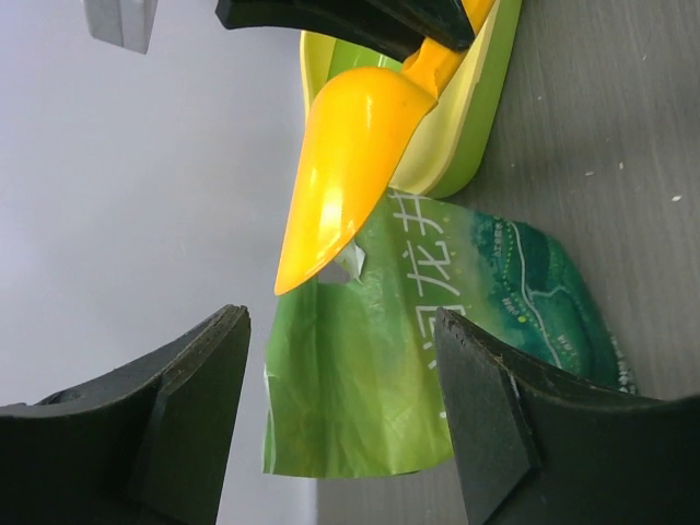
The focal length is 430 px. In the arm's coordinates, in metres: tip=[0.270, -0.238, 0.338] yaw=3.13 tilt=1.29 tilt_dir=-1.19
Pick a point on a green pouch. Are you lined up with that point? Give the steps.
Green pouch: at (358, 410)
Where the gripper would land if lowered vertically: (663, 340)
Gap right in the picture ≈ -0.082 m
Gap up in the picture ≈ -0.043 m
Picture right, in the arm's axes = (cos(yaw), sin(yaw)) = (cos(3.13), sin(3.13)) = (-1.000, 0.012)
Picture up, in the arm's axes = (-sin(yaw), cos(yaw)) = (-0.012, -1.000)
Move = gap right × picture right + gap up × picture up = -0.082 × (-1.000, 0.012) + (-0.043) × (-0.012, -1.000) = (0.083, 0.042) m
Target = tip + move = (0.270, -0.238) + (0.083, 0.042) = (0.353, -0.196) m
Distance to move = √(0.083² + 0.042²) = 0.093 m
Lined up (within 0.02 m)? 0.093 ≥ 0.02, so no
